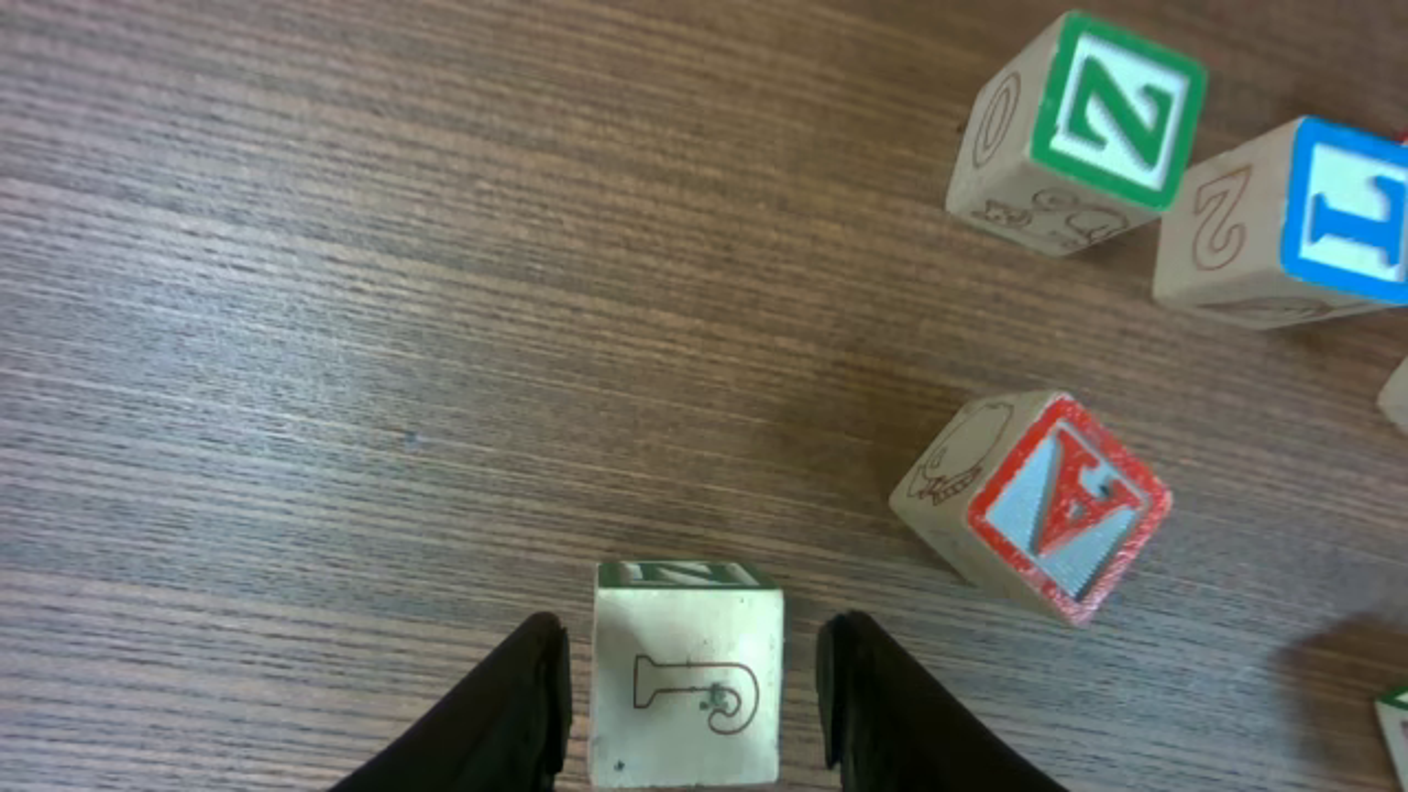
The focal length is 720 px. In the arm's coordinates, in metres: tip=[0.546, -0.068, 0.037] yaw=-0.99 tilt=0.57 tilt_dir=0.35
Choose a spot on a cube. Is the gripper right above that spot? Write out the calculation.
Cube: pixel (687, 636)
Going straight down, the gripper lands at: (686, 624)
Gap right in the image ≈ 0.000 m
Gap up in the image ≈ -0.002 m
Image right, in the arm's axes = (cos(yaw), sin(yaw)) = (cos(-0.99), sin(-0.99)) = (0.549, -0.836)
Image up, in the arm's axes = (-sin(yaw), cos(yaw)) = (0.836, 0.549)
Move = gap right × image right + gap up × image up = 0.000 × (0.549, -0.836) + (-0.002) × (0.836, 0.549) = (-0.002, -0.001) m
Target = tip + move = (0.546, -0.068) + (-0.002, -0.001) = (0.544, -0.069) m
Distance to move = √((-0.002)² + (-0.001)²) = 0.002 m
Lined up (within 0.02 m)? 0.002 < 0.02, so yes
